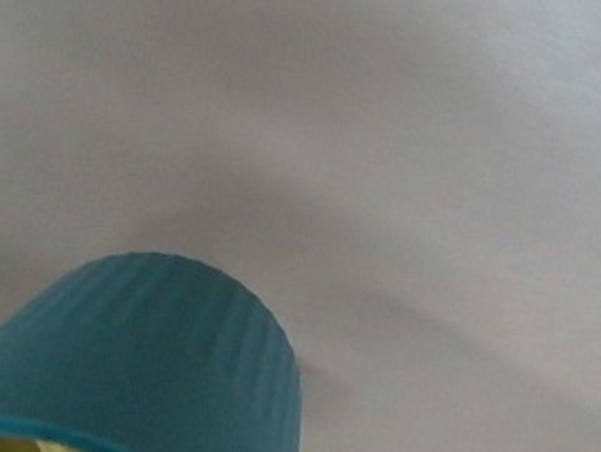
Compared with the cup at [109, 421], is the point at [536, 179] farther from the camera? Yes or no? yes
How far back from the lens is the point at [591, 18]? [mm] about 234 millimetres
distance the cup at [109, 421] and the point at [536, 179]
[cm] about 16.6 centimetres
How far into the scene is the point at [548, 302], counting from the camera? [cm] about 25.9 centimetres
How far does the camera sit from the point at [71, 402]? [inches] about 5.0 inches
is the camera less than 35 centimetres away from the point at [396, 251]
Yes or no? yes
